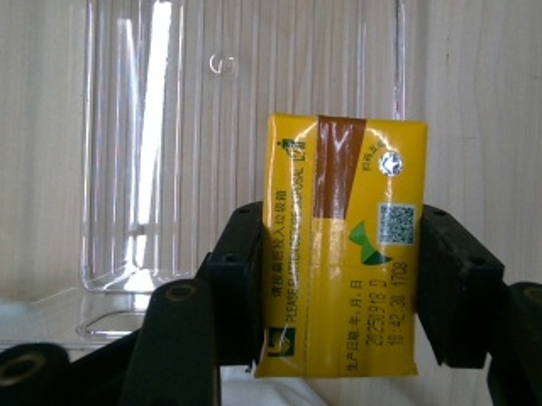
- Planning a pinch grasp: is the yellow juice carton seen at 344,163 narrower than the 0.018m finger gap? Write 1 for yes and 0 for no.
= 0
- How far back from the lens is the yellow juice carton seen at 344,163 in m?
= 0.074
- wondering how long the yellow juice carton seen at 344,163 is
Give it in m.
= 0.053
